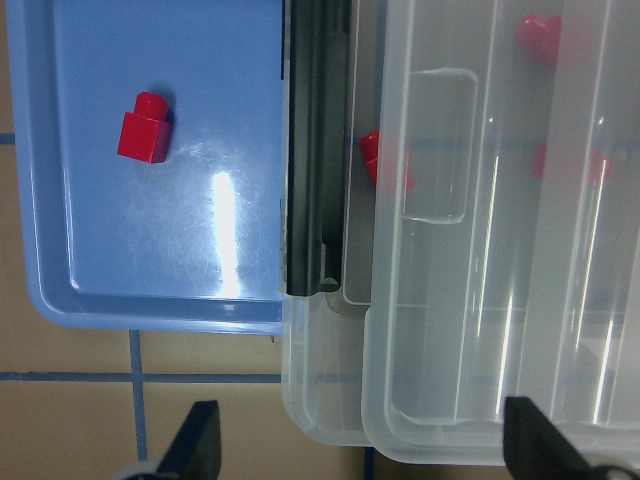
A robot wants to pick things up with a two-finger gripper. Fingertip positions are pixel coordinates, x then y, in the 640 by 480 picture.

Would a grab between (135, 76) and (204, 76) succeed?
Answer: No

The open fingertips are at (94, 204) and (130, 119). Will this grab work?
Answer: No

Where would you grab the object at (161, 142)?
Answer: [[121, 119], [181, 135]]

